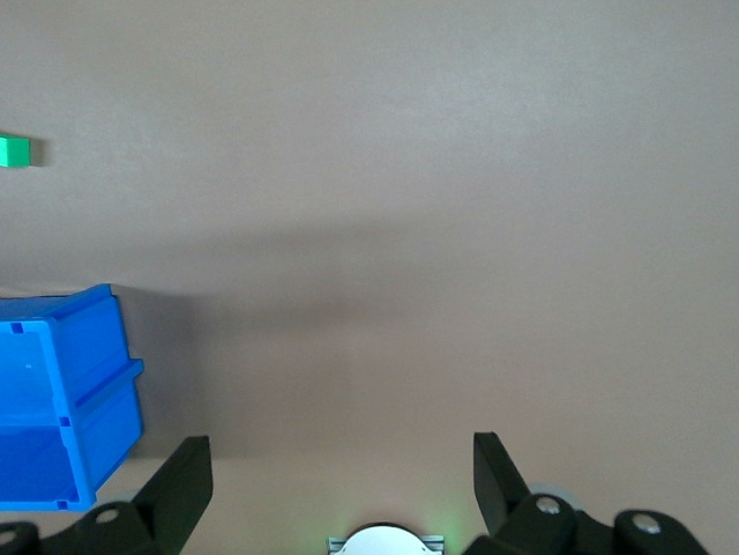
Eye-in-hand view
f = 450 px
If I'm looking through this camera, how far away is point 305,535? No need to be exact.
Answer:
About 72 cm.
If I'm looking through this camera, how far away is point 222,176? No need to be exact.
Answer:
About 57 cm.
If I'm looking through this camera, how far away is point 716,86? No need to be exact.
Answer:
About 50 cm.
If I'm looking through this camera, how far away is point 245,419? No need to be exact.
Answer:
About 67 cm.
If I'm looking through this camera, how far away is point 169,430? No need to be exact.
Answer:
About 69 cm.
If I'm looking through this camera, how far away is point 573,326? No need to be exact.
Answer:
About 59 cm.
